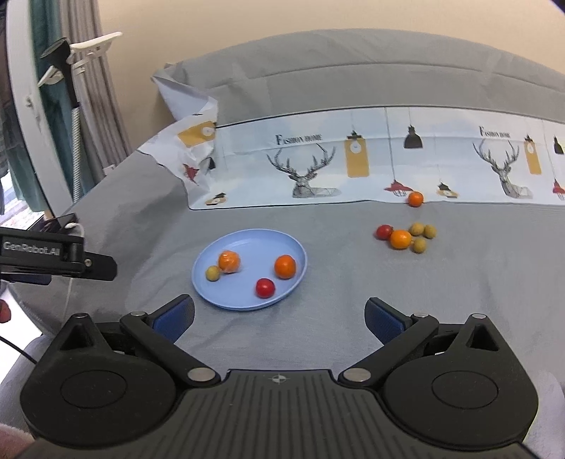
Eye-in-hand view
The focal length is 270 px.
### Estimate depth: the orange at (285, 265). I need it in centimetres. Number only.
42

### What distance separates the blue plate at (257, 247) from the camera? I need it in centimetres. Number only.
50

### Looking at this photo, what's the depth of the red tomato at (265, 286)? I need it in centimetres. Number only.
40

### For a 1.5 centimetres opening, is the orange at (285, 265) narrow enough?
no

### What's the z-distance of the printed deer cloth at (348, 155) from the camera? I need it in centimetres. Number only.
68

